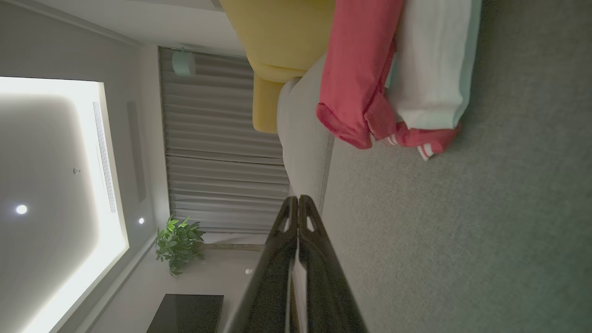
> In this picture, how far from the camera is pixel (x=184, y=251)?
roughly 3.18 m
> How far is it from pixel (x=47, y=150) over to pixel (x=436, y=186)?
roughly 3.06 m
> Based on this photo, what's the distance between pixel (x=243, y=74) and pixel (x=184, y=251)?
roughly 2.69 m
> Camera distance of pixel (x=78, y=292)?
roughly 2.30 m
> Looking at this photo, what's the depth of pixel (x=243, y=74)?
roughly 3.33 m
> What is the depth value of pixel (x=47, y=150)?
roughly 2.01 m
